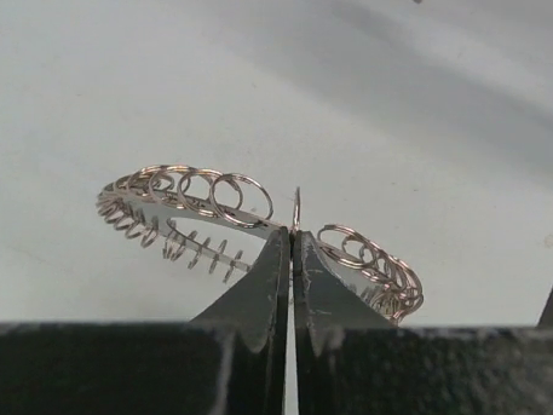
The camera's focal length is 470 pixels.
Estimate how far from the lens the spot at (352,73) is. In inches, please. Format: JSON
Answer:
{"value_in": 18.6}
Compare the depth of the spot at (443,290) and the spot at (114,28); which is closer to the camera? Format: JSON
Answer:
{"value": "spot at (443,290)"}
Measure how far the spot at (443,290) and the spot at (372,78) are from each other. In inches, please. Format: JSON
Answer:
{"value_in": 8.7}
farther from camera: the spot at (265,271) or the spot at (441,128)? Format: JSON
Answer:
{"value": "spot at (441,128)"}
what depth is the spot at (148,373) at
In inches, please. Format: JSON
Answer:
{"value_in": 1.3}
